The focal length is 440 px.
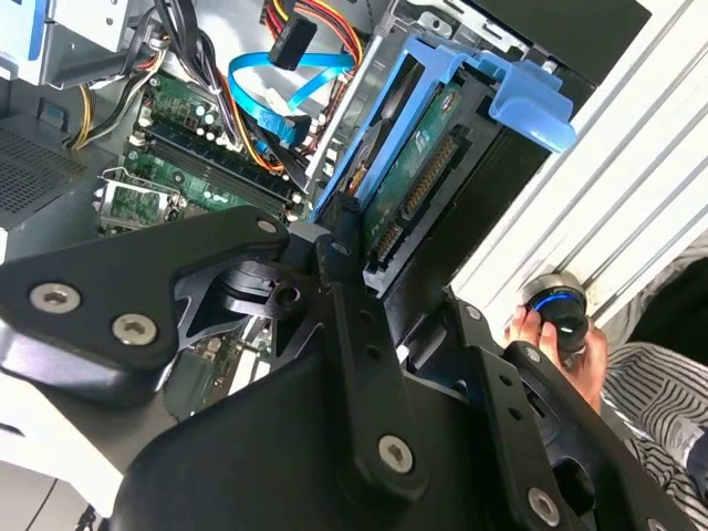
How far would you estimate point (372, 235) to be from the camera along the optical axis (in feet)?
0.432

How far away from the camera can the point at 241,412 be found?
66 mm

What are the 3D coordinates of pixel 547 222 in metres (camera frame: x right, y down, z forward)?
(0.197, -0.041, 0.441)

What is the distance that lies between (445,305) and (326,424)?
6.8 centimetres

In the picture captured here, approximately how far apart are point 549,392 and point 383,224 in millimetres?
61

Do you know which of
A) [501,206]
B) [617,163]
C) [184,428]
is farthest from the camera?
[617,163]

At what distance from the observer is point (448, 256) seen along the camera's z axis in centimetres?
12.2

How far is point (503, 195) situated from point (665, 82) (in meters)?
0.370

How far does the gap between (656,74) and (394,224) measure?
0.377 m

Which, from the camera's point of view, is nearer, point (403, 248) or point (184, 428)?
point (184, 428)

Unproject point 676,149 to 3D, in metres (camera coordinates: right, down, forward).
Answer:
(0.298, -0.104, 0.398)

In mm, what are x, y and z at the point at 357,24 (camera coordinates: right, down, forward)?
(5, -188, 343)

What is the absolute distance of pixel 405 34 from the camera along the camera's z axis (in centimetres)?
22.7

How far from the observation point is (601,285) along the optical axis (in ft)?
1.566

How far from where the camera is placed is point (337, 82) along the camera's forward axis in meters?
0.320

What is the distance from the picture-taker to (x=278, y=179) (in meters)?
0.393

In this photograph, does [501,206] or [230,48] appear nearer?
[501,206]

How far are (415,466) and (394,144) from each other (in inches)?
3.99

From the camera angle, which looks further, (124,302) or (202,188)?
(202,188)

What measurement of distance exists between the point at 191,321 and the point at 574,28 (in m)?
0.208

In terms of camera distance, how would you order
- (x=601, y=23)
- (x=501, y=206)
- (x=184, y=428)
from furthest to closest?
1. (x=601, y=23)
2. (x=501, y=206)
3. (x=184, y=428)

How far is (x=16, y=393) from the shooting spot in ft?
0.204

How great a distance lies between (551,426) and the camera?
0.102 m
